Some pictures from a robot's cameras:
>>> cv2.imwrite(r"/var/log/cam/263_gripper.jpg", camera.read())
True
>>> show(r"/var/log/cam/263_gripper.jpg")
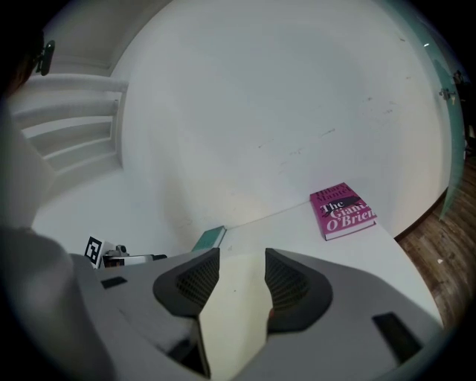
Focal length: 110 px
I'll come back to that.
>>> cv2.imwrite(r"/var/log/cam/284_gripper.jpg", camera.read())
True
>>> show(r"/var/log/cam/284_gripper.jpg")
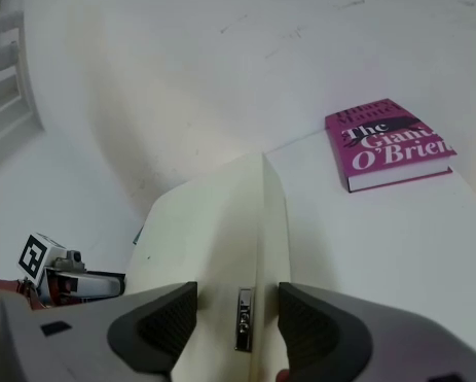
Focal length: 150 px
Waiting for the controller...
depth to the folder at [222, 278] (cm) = 9.8
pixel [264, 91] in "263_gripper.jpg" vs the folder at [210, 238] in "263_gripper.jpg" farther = folder at [210, 238] in "263_gripper.jpg"
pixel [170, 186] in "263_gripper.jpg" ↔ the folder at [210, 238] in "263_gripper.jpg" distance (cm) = 39.4
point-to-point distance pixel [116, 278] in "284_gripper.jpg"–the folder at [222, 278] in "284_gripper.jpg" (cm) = 16.5
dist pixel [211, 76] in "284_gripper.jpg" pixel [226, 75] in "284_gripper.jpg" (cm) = 3.8
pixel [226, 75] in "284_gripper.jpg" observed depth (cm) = 32.3
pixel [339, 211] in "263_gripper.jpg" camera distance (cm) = 28.6
